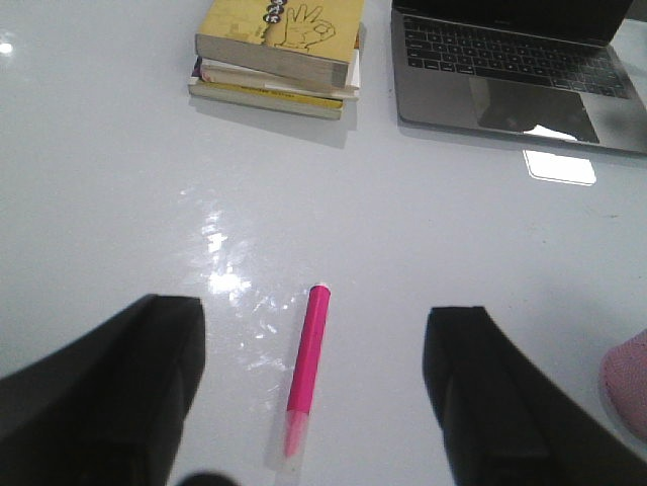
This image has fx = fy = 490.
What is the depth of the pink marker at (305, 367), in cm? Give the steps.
Physical size: about 12.1 cm
Edges: (289, 462), (320, 283)
Size in pixels = sqrt((320 - 289)^2 + (462 - 283)^2) = 182 px
Distance from the camera = focal length * physical size / size in pixels = 490 * 12.1 / 182 = 32.6 cm
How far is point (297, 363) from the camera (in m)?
0.341
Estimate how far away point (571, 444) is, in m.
0.070
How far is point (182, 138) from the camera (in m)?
0.462
